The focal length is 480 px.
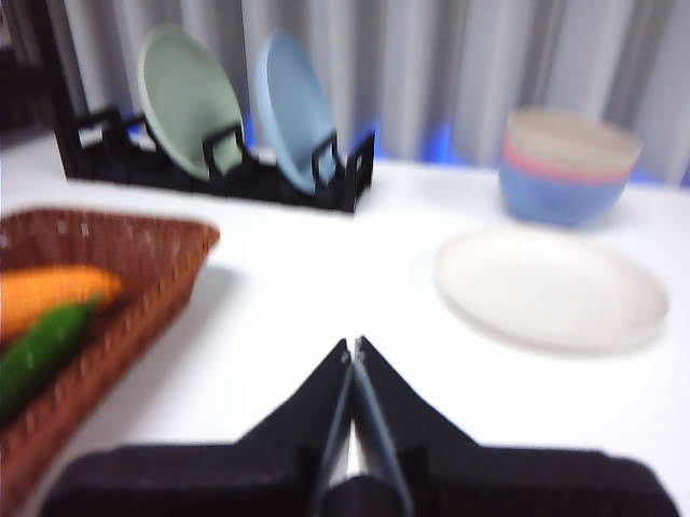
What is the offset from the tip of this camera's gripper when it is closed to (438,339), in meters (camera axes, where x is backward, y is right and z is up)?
(-0.271, 0.068, -0.038)

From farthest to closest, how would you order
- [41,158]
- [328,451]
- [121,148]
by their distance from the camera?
[41,158] > [121,148] > [328,451]

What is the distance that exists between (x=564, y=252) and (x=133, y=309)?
409 mm

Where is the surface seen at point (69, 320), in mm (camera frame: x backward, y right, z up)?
(-318, -185, -41)

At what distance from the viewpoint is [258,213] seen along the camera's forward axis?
0.592m

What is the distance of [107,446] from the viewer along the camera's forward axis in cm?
29.5

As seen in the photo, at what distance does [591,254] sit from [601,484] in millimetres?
484

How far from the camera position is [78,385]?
0.248 meters

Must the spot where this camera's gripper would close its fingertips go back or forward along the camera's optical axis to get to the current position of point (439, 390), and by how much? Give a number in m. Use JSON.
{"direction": "forward", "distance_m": 0.222}

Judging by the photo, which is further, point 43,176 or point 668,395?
point 43,176

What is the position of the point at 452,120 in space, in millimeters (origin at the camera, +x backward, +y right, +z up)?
(-761, 154, 215)

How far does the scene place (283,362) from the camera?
1.198 ft

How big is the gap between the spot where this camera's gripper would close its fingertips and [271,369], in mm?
249

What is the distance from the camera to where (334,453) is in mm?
92

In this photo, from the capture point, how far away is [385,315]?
42.2cm

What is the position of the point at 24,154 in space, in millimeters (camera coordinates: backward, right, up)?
(-745, -503, 157)

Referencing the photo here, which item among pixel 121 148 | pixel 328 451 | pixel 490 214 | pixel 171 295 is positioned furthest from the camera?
pixel 121 148

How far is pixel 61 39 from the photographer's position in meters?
0.773

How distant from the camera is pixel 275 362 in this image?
1.198 ft

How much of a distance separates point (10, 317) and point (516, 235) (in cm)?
45.2

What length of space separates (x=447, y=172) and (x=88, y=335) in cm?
55.7

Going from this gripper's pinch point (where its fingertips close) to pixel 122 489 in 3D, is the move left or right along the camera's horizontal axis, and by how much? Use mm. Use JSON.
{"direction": "left", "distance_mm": 26}

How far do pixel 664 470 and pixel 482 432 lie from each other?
10.8 cm

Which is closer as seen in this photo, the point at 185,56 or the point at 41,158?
the point at 185,56

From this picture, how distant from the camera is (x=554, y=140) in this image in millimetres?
615

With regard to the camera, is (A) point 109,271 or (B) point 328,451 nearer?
(B) point 328,451

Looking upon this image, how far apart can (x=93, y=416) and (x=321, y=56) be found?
58.4 centimetres
